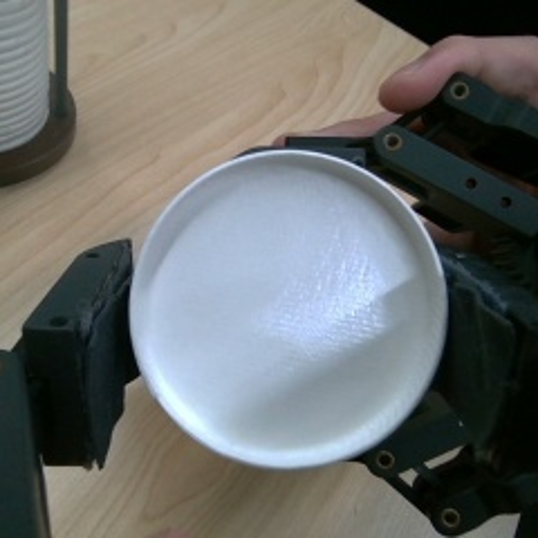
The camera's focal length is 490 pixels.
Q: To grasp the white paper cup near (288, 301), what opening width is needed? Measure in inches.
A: roughly 2.2 inches
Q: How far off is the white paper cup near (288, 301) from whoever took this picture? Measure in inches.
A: Looks like 3.4 inches.
